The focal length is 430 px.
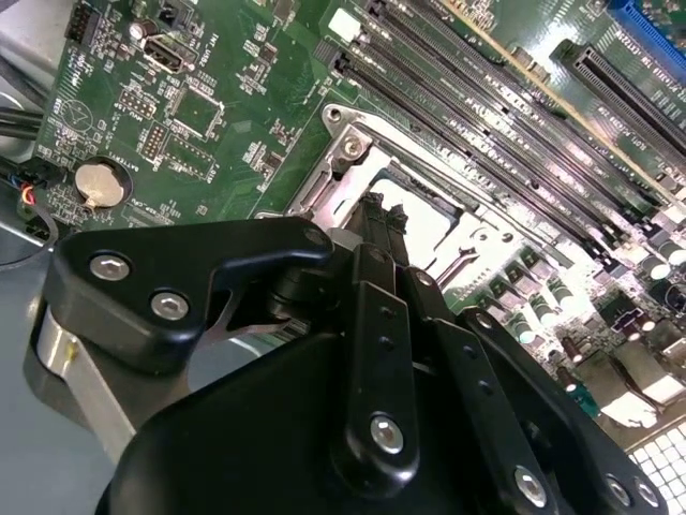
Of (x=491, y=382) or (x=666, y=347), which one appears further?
(x=666, y=347)

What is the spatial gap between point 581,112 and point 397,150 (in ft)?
0.235

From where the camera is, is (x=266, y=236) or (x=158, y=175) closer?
(x=266, y=236)

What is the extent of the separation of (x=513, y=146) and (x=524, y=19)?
0.044 metres

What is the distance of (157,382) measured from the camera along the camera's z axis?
7.0cm

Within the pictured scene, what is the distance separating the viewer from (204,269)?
0.273ft

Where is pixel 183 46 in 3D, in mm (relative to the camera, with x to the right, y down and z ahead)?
(-58, -76, 154)

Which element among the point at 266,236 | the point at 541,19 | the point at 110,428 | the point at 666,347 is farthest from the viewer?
the point at 666,347

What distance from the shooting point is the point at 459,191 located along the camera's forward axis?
17.9 cm

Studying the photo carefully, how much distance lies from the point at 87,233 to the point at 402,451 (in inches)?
2.59

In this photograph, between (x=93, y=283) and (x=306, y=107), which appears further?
(x=306, y=107)

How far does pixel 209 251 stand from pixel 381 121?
101 millimetres

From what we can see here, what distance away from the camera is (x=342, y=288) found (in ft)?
0.355

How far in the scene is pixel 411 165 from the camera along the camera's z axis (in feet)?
0.565

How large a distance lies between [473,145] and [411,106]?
30 mm

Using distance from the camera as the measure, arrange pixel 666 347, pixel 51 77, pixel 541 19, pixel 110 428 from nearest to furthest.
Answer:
pixel 110 428 → pixel 541 19 → pixel 51 77 → pixel 666 347

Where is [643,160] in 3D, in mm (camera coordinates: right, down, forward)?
(123, -39, 171)

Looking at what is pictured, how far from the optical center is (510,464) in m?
0.067

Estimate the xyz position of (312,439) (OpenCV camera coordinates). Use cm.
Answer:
(-0.4, 2.8, 6.5)

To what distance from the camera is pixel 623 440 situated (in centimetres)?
21.5

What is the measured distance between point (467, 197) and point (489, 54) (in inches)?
2.20

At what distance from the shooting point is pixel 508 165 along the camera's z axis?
0.173 meters

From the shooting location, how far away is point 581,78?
153mm
